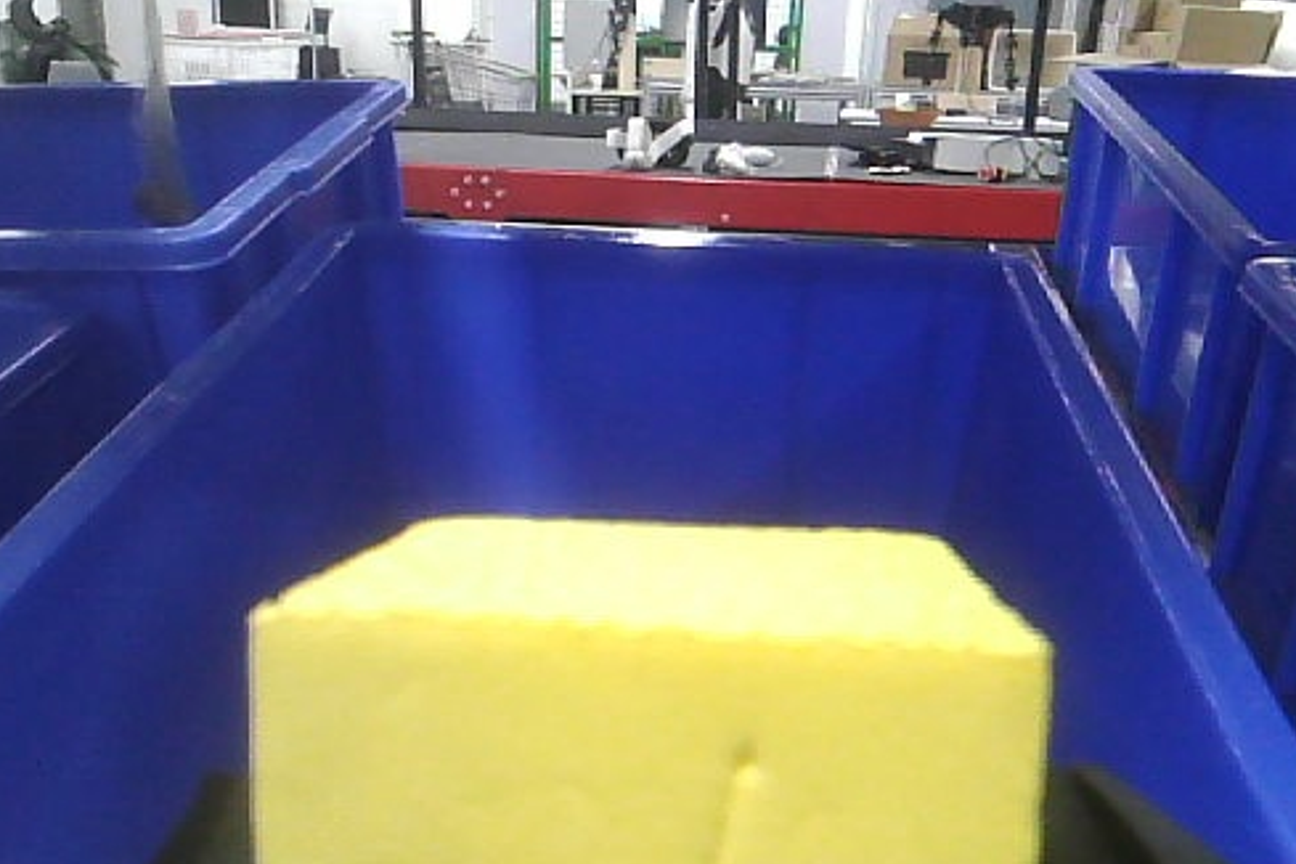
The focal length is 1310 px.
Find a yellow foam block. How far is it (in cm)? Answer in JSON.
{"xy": [648, 817], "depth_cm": 8.2}
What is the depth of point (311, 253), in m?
0.63
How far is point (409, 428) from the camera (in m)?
0.71
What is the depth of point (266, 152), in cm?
87.3
